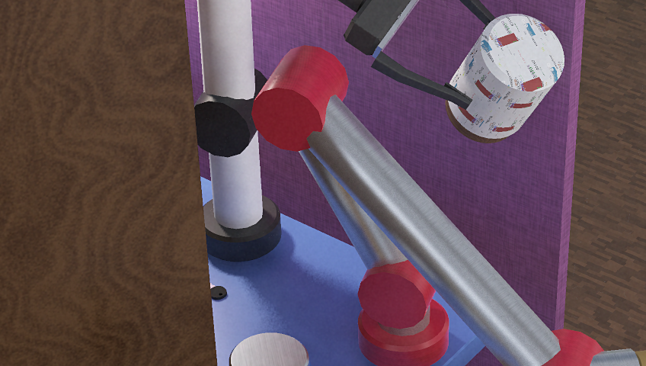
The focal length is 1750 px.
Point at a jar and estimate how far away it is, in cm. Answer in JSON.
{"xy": [505, 77], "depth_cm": 170.0}
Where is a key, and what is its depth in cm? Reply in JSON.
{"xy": [218, 292], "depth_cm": 192.7}
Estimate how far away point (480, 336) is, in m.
1.64
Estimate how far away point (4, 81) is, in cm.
135.3
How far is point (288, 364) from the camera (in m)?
1.67
